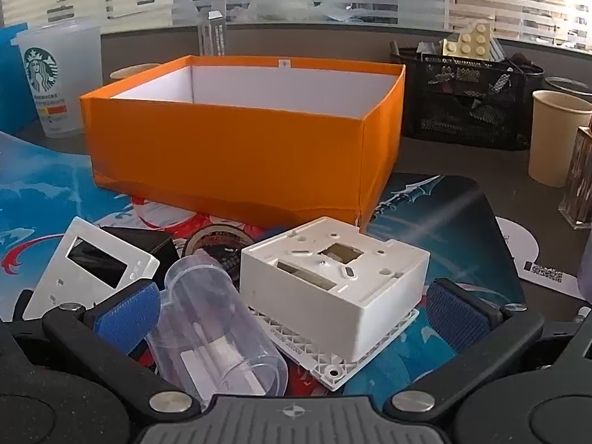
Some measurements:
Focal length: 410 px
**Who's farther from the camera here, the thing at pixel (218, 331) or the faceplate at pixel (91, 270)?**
the faceplate

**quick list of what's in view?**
open box, white plastic housing, white panel, clear plastic container, Starbucks cup, paper cup, black mesh basket, gripper fingers

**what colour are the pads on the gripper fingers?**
The finger pads are blue.

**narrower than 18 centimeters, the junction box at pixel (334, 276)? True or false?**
true

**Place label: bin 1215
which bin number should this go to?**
It should go to bin 1215.

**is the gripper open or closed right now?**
The gripper is open, with its two fingers well apart.

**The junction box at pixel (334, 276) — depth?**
Approximately 21.2 centimeters.

